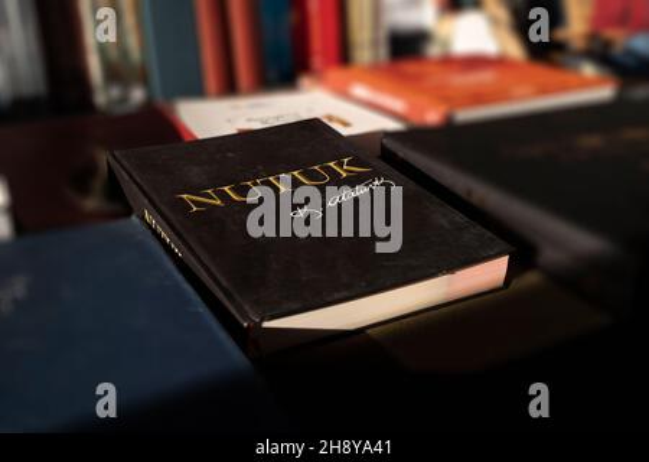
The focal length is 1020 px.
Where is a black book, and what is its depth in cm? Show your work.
Location: (312, 262)
Endpoints: (121, 184), (502, 282)
Size in pixels = sqrt((502 - 121)**2 + (282 - 184)**2) = 393 px
Actual size ~ 20.4 cm
Depth = focal length * actual size / size in pixels = 1020 * 20.4 / 393 = 52.9 cm
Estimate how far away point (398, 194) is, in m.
0.566
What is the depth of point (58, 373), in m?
0.573
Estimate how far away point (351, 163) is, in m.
0.581
